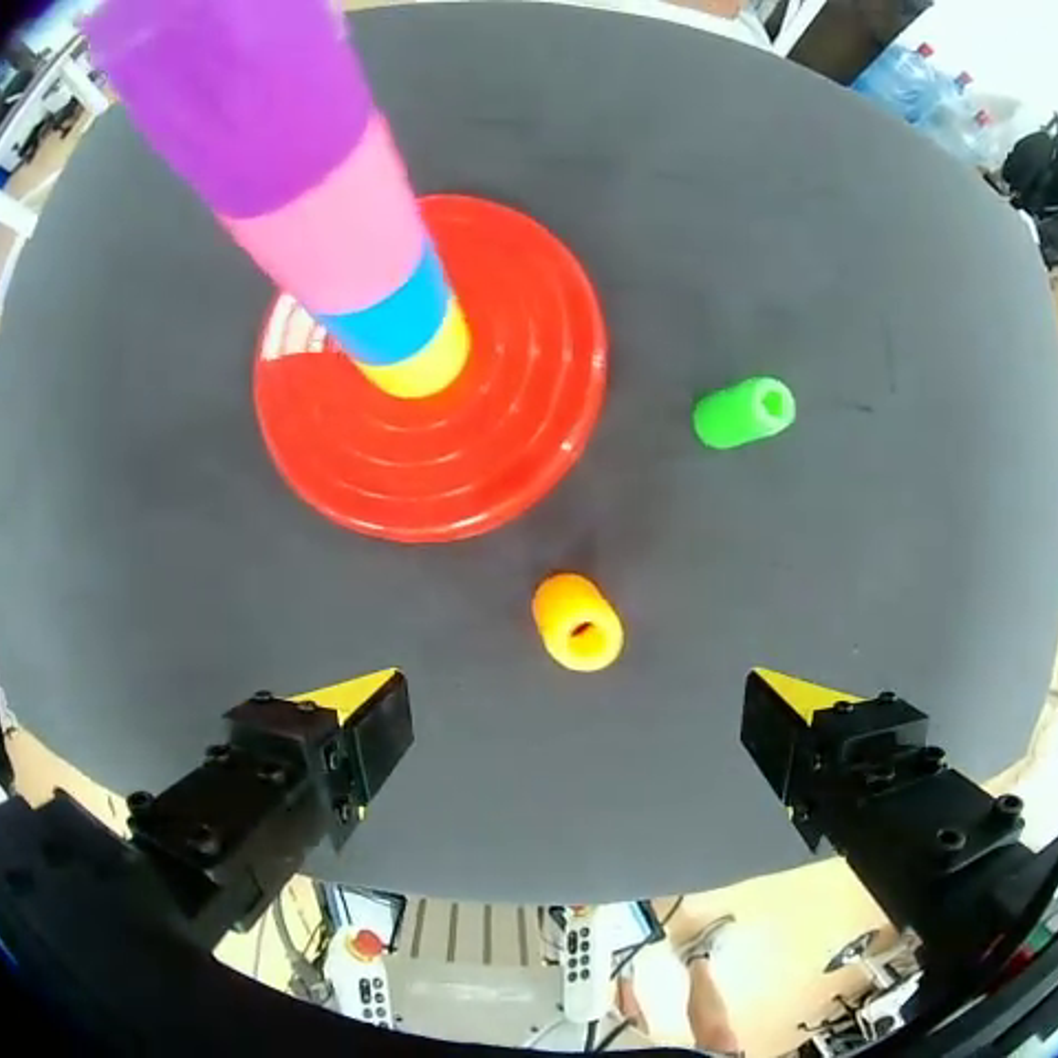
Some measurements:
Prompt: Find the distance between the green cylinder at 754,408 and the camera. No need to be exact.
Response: 18cm

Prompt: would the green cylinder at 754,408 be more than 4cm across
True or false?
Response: False

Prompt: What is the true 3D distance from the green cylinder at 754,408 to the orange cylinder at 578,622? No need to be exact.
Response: 11cm

